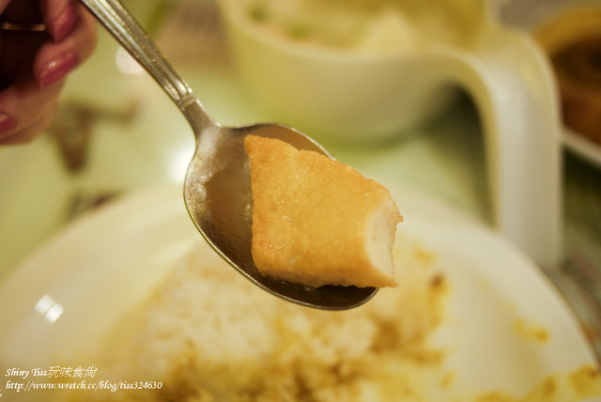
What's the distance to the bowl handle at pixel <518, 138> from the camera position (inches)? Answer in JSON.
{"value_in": 8.3}
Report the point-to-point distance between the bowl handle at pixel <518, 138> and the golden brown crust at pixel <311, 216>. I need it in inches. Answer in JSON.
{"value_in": 4.4}
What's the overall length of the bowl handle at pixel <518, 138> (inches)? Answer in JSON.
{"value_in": 3.4}
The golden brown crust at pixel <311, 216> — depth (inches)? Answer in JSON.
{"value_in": 5.1}
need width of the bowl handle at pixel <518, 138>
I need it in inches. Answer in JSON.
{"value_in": 1.1}
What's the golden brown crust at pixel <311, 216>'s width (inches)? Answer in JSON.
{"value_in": 1.2}
